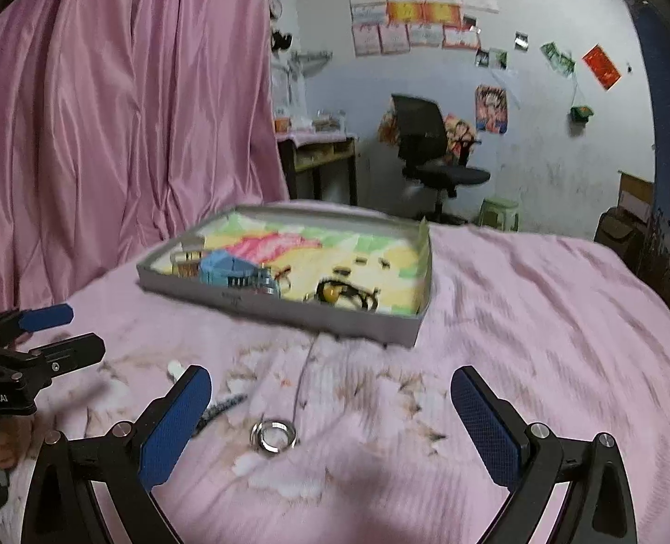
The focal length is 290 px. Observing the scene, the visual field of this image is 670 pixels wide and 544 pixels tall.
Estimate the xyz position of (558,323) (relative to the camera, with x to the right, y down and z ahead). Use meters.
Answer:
(0.240, 0.051, 0.234)

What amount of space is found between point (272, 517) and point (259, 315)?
0.19m

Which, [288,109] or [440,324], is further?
[288,109]

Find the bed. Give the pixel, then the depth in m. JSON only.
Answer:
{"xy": [535, 298], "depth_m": 0.281}

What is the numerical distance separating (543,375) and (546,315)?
0.10 m

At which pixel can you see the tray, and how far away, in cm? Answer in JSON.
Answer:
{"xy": [326, 319], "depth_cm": 24.6}

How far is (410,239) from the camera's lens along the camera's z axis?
433 millimetres

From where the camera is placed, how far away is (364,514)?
0.10 metres

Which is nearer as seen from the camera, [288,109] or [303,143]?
[303,143]

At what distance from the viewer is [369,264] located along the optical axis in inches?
14.50

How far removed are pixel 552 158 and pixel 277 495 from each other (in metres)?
2.38

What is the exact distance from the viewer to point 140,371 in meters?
0.18

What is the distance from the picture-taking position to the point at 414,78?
1.64 meters

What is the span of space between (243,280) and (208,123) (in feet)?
3.03

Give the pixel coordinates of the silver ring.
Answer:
(273,437)

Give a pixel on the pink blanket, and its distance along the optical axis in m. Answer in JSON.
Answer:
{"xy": [512, 345], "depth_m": 0.219}

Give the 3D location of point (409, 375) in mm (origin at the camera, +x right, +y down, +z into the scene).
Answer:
(53, 73, 188)

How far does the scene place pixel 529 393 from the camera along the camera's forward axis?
0.17 meters

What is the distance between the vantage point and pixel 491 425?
6.7 cm

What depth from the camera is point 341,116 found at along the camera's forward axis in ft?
5.86
